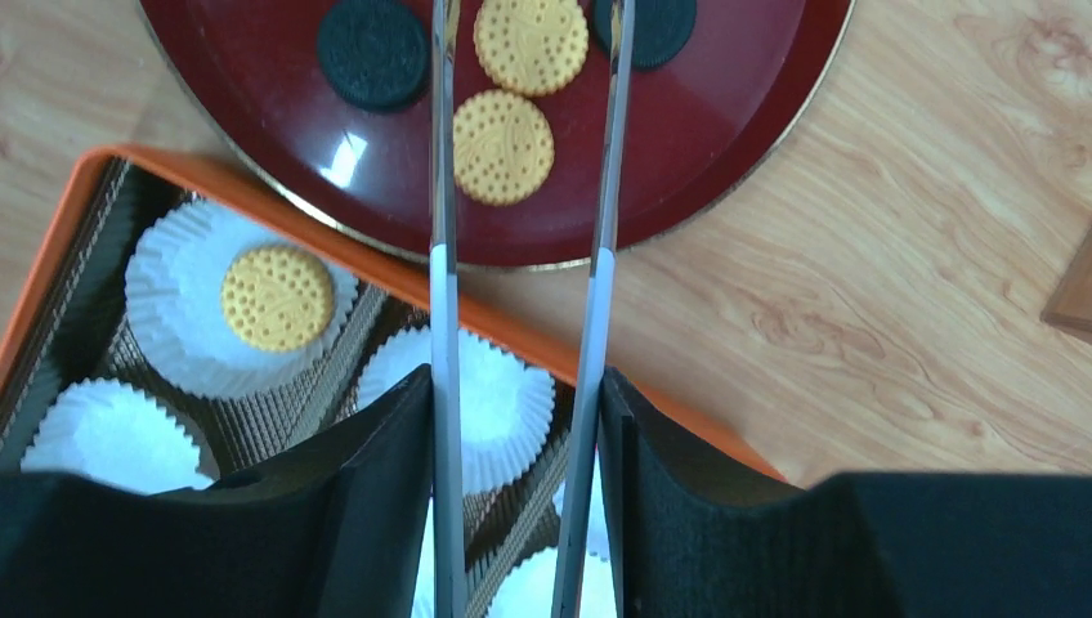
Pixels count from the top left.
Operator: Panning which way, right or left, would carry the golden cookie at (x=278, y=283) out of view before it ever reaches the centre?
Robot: right
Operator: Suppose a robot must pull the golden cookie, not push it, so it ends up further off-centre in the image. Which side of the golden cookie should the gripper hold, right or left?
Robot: left
